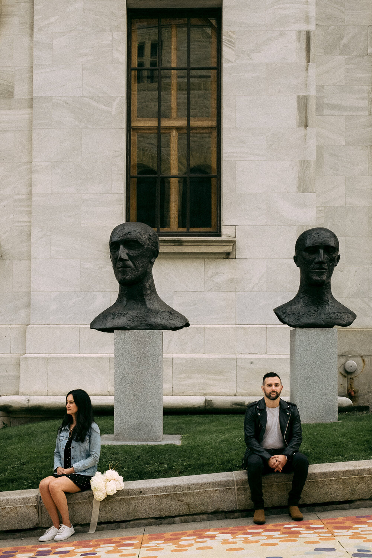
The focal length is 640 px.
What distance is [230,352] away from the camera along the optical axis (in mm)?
12023

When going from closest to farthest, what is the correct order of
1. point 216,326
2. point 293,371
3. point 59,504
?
1. point 59,504
2. point 293,371
3. point 216,326

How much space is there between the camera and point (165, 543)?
18.9ft

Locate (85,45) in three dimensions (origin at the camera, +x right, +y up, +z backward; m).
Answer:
(-1.96, 4.57, -12.45)

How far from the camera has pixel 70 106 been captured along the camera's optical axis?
489 inches

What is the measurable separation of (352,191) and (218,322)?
3.96 m

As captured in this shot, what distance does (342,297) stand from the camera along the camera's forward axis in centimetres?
1300

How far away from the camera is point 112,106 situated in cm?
1245

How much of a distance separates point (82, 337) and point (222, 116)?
16.7 ft

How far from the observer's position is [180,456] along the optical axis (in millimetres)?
7570

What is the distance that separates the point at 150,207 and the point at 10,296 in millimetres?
3336

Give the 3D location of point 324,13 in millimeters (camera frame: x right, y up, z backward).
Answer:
(2874, 5512, -13219)

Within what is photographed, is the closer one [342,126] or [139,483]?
[139,483]

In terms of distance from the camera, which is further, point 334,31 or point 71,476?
point 334,31

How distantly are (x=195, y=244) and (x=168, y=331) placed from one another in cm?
180

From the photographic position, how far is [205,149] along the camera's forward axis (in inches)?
514

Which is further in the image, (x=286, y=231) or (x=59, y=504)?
(x=286, y=231)

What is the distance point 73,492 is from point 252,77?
29.3 feet

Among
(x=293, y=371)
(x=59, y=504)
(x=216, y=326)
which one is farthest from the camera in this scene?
(x=216, y=326)

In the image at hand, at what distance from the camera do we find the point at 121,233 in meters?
8.83

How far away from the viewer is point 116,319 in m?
8.93

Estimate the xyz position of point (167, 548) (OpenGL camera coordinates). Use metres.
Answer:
(-0.16, -2.37, -5.59)

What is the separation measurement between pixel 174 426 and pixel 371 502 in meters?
3.79
